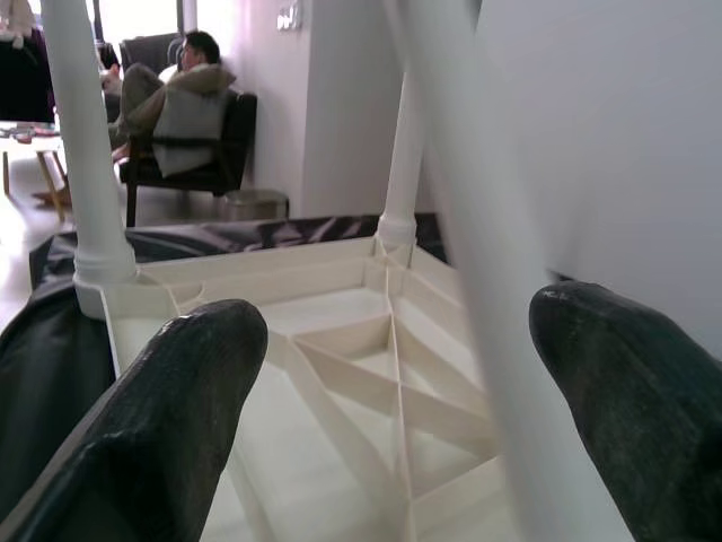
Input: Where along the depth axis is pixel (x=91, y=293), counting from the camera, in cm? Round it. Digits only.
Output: 40
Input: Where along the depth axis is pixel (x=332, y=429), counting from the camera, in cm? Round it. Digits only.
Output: 31
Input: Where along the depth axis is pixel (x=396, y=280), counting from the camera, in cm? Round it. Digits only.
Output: 55
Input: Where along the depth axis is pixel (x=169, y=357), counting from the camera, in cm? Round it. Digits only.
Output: 7
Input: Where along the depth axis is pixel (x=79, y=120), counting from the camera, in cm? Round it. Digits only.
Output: 37
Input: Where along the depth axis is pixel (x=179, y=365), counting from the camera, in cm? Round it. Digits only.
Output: 7
